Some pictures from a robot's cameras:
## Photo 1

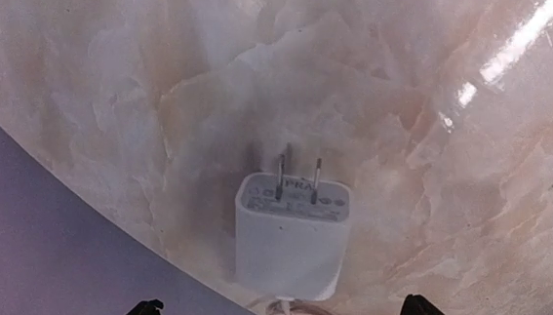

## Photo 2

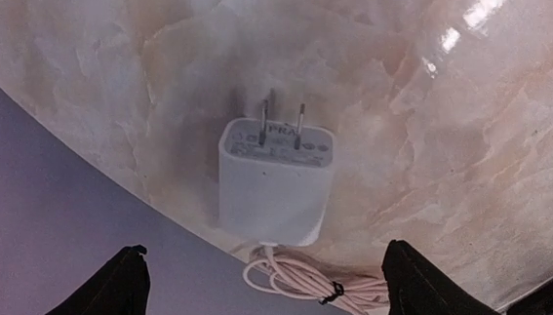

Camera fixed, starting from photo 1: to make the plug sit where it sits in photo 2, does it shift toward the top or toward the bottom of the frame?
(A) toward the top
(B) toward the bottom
A
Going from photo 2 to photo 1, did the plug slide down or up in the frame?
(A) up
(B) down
B
